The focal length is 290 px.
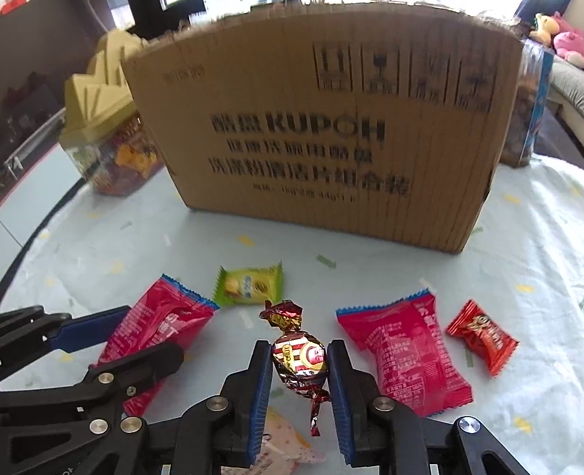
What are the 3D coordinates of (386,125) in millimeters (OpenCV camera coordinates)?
(45, -55, 129)

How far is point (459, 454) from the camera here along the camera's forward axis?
5.0cm

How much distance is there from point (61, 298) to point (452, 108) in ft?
1.098

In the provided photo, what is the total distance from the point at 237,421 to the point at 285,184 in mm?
148

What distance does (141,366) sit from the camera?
10.8cm

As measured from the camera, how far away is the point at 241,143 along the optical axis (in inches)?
6.78

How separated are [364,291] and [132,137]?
29.1 centimetres

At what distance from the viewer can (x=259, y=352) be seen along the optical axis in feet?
0.337

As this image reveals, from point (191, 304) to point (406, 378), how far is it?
0.115 metres

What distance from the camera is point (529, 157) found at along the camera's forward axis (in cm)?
22.7

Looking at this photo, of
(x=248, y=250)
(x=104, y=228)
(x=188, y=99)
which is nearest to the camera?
(x=188, y=99)

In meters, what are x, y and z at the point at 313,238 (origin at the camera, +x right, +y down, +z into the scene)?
(0.015, 0.001, 0.208)

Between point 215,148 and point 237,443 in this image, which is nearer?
point 237,443

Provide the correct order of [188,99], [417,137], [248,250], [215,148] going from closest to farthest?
1. [417,137]
2. [188,99]
3. [215,148]
4. [248,250]

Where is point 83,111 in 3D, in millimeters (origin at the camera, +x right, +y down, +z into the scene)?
(-224, -144, 233)

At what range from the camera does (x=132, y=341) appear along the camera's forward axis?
0.131 meters

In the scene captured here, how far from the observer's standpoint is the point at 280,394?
137mm

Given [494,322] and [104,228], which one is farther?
[104,228]

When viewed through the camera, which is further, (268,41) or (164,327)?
(164,327)

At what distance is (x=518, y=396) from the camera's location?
4.18 inches

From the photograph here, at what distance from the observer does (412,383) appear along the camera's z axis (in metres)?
0.107

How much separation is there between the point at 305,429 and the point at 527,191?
0.278m

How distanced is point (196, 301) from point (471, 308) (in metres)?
0.160
